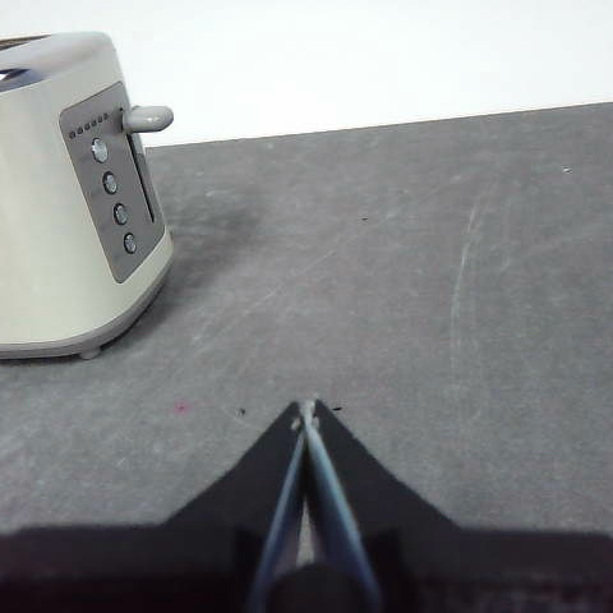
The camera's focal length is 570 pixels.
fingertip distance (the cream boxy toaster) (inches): 10.5
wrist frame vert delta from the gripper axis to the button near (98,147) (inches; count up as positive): +1.4
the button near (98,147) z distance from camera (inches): 13.7
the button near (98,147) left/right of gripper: left
